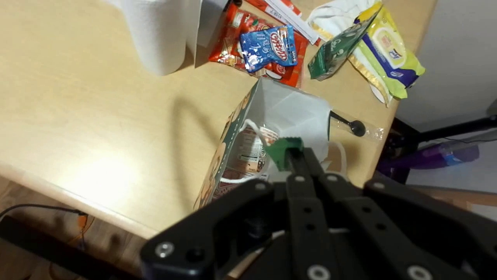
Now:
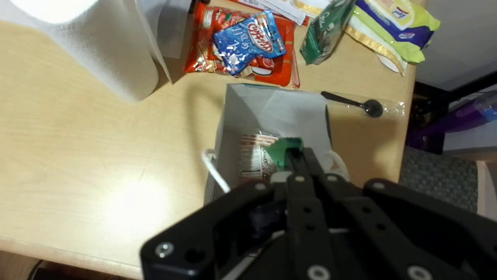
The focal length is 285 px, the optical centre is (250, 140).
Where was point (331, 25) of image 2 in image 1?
[341, 50]
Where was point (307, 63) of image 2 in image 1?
[312, 77]
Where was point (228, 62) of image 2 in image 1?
[248, 60]
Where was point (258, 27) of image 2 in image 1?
[279, 37]
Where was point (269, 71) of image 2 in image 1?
[280, 77]
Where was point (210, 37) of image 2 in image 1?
[236, 36]
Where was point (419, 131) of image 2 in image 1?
[389, 162]
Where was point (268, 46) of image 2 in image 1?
[283, 55]
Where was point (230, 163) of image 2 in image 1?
[233, 147]
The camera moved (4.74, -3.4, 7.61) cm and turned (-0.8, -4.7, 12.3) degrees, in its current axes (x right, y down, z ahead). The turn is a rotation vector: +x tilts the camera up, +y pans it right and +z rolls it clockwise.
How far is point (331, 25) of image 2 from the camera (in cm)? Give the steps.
Same point in image 1: (341, 50)
Lens distortion: small
Corrected for the turn = (341, 50) rotated by (0.8, 4.7, -12.3) degrees = (345, 23)
Disparity in x = 345 - 331 = 14 px
Pixels from centre = 345 - 250 = 95 px
Depth = (focal length * move right - pixels from centre * move ahead) / disparity = (285 * 4.74 - 95 * 7.61) / 14 = (1350.9 - 722.95) / 14 = 627.95 / 14 = 44.9 cm
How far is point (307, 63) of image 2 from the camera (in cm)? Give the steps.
Same point in image 1: (312, 77)
Lens distortion: small
Corrected for the turn = (312, 77) rotated by (0.8, 4.7, -12.3) degrees = (321, 57)
Disparity in x = 321 - 307 = 14 px
Pixels from centre = 321 - 250 = 71 px
Depth = (focal length * move right - pixels from centre * move ahead) / disparity = (285 * 4.74 - 71 * 7.61) / 14 = (1350.9 - 540.31) / 14 = 810.59 / 14 = 57.9 cm
